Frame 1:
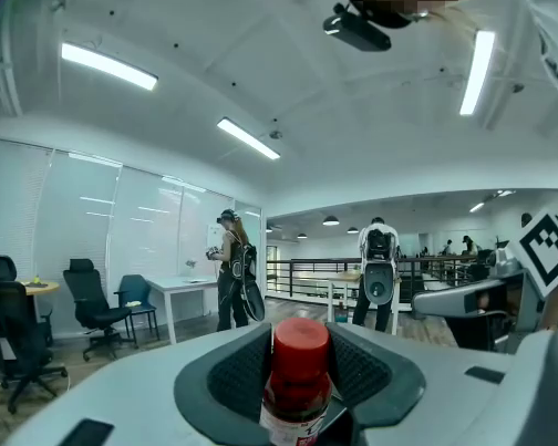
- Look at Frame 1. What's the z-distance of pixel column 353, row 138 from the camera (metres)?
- 3.29m
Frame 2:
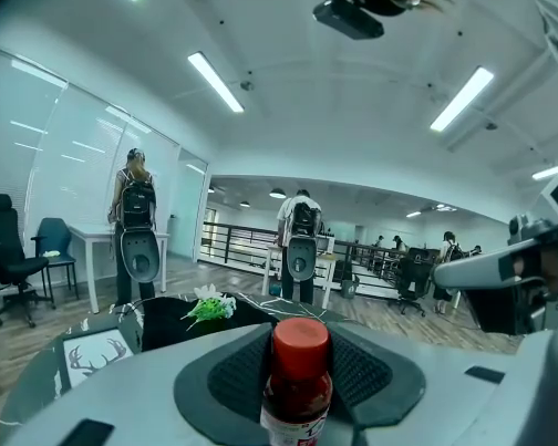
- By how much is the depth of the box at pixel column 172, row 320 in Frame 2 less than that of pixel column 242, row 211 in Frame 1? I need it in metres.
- 3.56m
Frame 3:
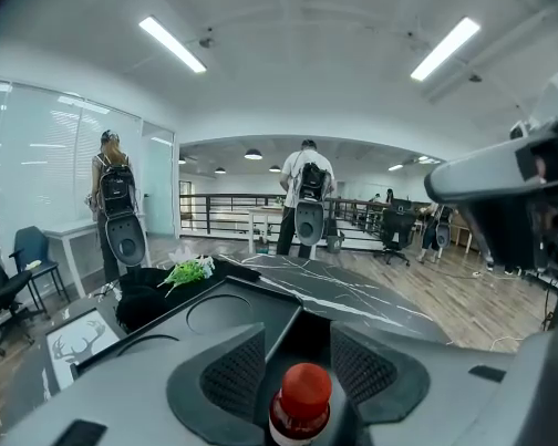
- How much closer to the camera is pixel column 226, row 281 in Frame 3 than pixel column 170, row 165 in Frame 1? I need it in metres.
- 2.36m
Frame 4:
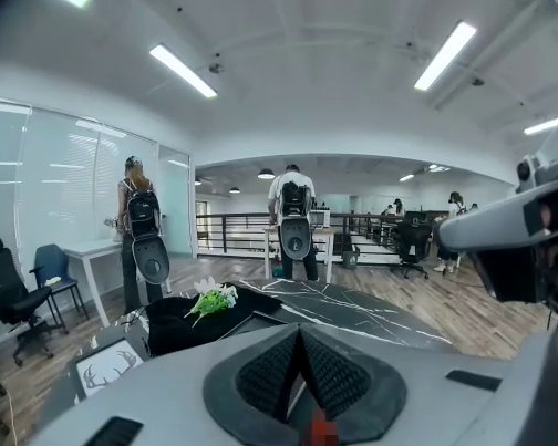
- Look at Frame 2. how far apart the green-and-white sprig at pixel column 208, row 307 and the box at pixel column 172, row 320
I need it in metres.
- 0.10m
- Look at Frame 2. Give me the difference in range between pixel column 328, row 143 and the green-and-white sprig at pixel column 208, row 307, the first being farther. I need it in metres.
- 2.82m
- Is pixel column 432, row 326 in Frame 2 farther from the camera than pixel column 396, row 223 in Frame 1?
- no
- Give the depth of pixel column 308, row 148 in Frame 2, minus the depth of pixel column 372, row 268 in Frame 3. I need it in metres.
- 1.08m
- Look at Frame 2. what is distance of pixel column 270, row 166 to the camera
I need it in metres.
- 3.49m
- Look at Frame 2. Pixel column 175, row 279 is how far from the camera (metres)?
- 2.34m
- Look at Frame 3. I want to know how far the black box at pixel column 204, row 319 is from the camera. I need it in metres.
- 0.18m
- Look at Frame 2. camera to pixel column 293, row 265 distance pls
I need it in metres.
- 1.53m
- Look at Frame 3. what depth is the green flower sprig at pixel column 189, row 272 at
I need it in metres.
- 0.38m
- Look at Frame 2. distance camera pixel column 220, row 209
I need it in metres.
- 5.59m
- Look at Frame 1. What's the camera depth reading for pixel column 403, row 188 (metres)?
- 2.56m
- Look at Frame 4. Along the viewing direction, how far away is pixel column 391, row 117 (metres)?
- 2.62m
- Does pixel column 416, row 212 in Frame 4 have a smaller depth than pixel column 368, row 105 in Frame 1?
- yes
